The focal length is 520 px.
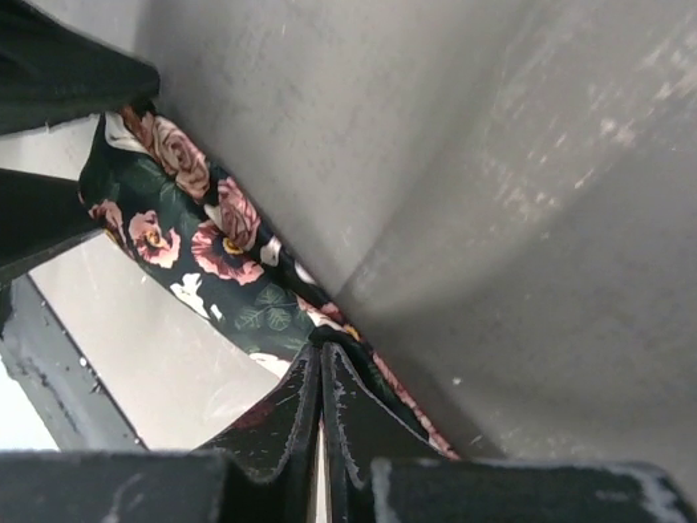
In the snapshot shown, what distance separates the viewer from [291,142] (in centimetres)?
14.0

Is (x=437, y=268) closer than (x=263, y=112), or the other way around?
(x=437, y=268)

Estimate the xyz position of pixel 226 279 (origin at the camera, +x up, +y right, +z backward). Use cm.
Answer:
(-0.5, -3.5, -14.8)

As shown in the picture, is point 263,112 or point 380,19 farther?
point 263,112

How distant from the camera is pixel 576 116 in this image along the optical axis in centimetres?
9.5

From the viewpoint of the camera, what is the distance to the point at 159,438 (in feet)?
0.83

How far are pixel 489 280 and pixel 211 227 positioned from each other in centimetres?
8.1

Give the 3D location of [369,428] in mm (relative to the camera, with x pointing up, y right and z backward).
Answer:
(-28, 4, -86)

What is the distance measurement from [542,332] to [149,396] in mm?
199

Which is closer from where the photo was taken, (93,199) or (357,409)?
(357,409)

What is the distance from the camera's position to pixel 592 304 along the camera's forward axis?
0.10 meters

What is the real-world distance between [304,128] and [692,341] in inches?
3.84

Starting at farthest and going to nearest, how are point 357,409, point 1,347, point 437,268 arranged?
point 1,347 > point 437,268 > point 357,409

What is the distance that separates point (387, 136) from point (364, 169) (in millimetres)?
10

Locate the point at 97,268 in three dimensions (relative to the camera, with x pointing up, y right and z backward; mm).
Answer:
(-3, -117, -239)

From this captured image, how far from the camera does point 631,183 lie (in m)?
0.09

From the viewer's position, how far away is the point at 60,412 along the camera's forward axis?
0.33 metres

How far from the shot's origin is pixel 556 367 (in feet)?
0.36

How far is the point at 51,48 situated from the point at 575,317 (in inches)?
5.88

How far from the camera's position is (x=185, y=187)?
155 mm

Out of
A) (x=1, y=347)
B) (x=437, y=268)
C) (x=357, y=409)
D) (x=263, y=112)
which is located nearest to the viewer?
(x=357, y=409)

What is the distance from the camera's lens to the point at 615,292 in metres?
0.10
